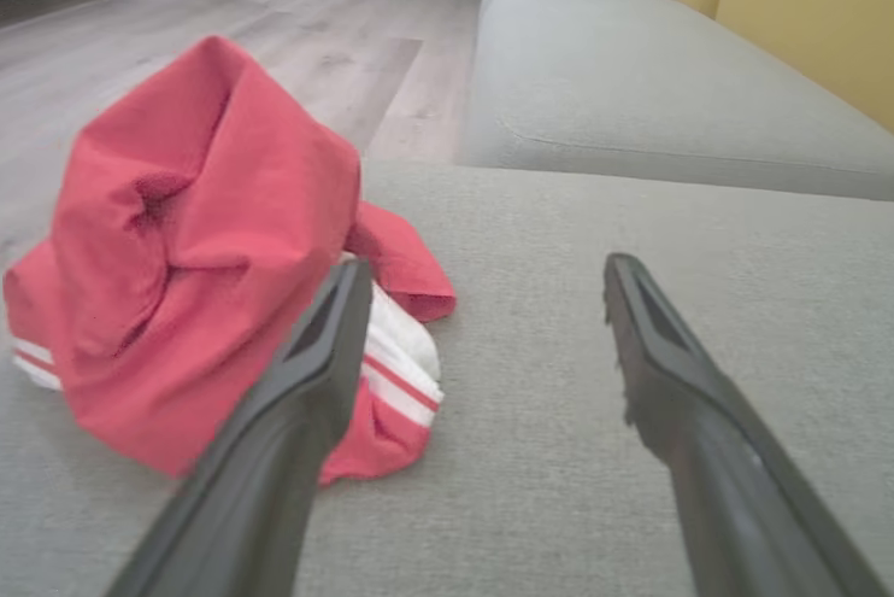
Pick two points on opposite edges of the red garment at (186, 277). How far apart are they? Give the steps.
Physical size ≈ 15.0 cm
Opposite edges: (55, 374), (355, 154)
Apparent size = √((355 - 55)² + (374 - 154)²) = 372 px
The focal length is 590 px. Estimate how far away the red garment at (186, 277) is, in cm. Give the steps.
Depth = focal length × physical size / apparent size = 590 × 15.0 / 372 = 23.8 cm
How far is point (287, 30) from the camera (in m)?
2.380
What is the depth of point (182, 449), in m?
0.213
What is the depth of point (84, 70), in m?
1.749
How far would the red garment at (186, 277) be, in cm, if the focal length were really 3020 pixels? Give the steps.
Depth = focal length × physical size / apparent size = 3020 × 15.0 / 372 = 121.8 cm
